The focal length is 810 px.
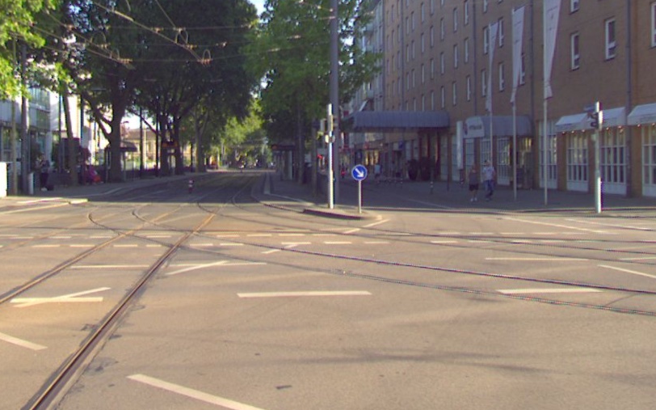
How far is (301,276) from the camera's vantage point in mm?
11260

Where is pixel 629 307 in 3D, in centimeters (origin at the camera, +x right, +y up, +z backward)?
(314, -103, -916)

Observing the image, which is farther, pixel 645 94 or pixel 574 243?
pixel 645 94

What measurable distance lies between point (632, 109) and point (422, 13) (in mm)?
43290

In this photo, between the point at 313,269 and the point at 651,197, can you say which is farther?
the point at 651,197

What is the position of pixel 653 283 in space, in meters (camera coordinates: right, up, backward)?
(4.09, -0.94, -11.05)

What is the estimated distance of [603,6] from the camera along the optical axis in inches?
1481

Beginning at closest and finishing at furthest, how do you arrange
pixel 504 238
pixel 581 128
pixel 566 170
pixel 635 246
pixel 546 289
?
pixel 546 289, pixel 635 246, pixel 504 238, pixel 581 128, pixel 566 170

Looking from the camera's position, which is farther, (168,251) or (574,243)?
(574,243)

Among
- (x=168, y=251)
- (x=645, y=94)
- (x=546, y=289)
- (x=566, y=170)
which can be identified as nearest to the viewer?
(x=546, y=289)

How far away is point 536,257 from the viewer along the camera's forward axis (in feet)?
46.6

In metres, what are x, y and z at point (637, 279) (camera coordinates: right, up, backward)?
(3.96, -0.91, -11.23)

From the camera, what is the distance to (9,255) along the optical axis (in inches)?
549

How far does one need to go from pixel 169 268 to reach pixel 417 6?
68142 millimetres

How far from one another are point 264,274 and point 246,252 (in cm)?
310

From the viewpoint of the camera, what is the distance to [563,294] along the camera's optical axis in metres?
9.93

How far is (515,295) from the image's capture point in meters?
9.84

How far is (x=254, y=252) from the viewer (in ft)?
47.6

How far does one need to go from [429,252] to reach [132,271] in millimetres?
5526

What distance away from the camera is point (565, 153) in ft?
141

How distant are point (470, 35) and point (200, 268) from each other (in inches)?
1958

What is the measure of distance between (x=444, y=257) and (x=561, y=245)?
3.73 m

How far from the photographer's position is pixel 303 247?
15.5 metres
